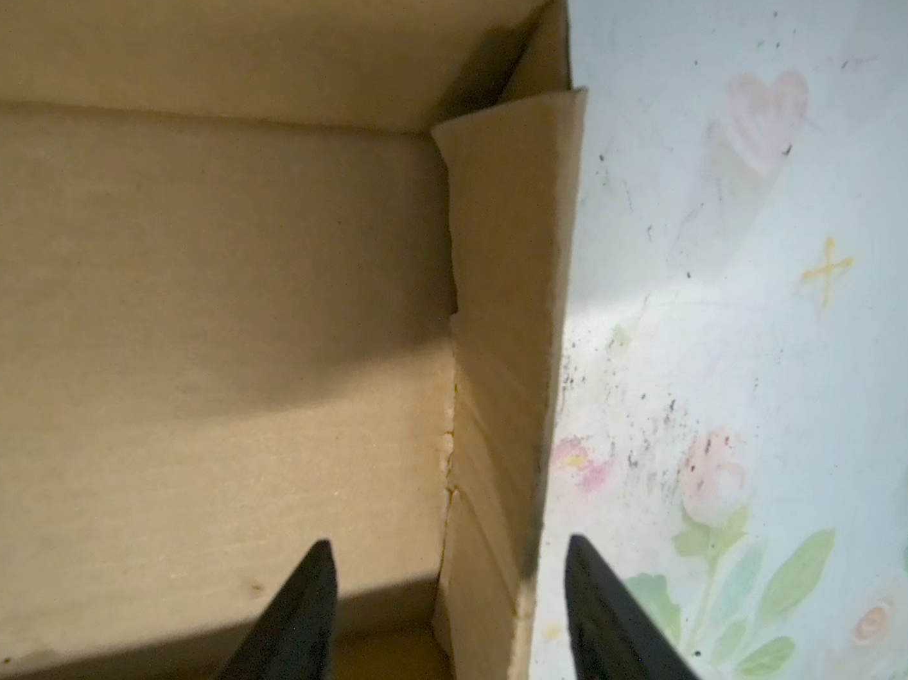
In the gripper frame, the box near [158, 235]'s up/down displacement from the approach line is 0.055 meters up.
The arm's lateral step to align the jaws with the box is 0.071 meters to the left.
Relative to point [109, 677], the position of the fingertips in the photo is higher.
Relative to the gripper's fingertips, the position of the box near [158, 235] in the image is higher.
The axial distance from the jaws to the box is 0.045 meters.
